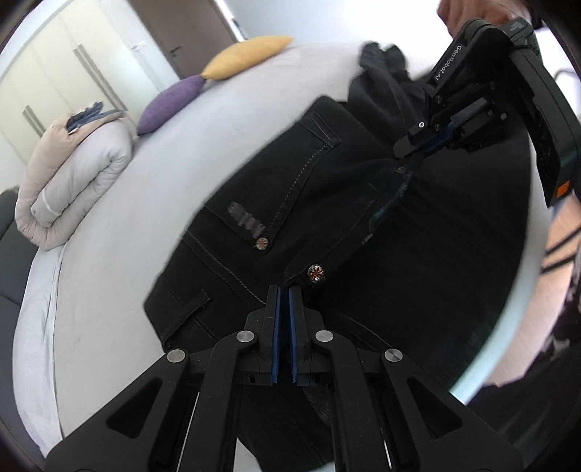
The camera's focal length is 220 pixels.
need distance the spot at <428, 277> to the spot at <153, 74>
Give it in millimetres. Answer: ~3246 mm
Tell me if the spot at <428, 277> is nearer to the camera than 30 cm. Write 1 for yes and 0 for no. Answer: 1
